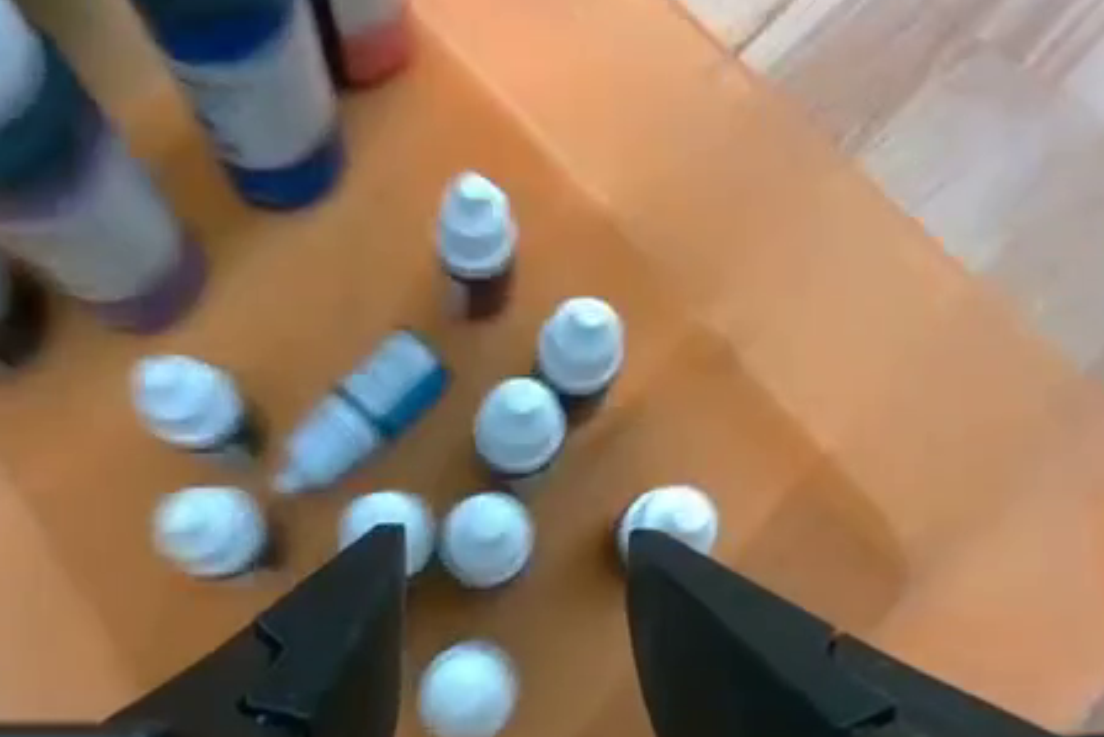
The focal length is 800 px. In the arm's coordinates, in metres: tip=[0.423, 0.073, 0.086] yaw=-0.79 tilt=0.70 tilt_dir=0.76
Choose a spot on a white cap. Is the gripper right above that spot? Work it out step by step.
White cap: pixel (469, 674)
Spot straight below the gripper: (497, 632)
Error right in the picture ≈ -0.008 m
Error up in the picture ≈ -0.011 m
Picture right, in the arm's axes = (cos(yaw), sin(yaw)) = (cos(-0.79), sin(-0.79)) = (0.704, -0.710)
Picture up, in the arm's axes = (-sin(yaw), cos(yaw)) = (0.710, 0.704)
Move = error right * picture right + error up * picture up = -0.008 * (0.704, -0.710) + (-0.011) * (0.710, 0.704) = (-0.013, -0.002) m
Target = tip + move = (0.423, 0.073) + (-0.013, -0.002) = (0.410, 0.071) m
Length of the move = sqrt((-0.013)^2 + (-0.002)^2) = 0.013 m
Lined up (within 0.02 m)? 0.013 < 0.02, so yes
